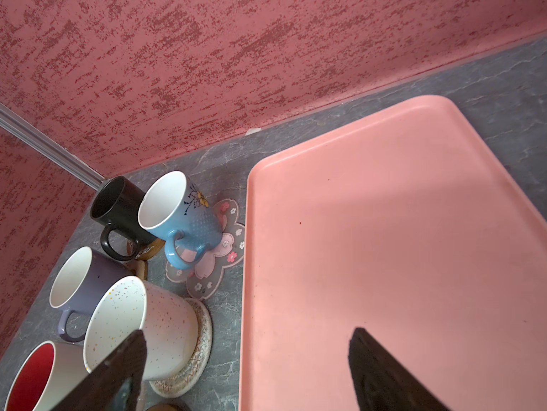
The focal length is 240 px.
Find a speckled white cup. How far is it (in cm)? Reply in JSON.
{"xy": [135, 306], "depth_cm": 30.0}
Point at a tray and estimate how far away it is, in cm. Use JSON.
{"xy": [398, 238], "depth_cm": 24.2}
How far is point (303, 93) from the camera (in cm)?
42.0
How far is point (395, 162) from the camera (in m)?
0.284
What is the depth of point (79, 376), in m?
0.300
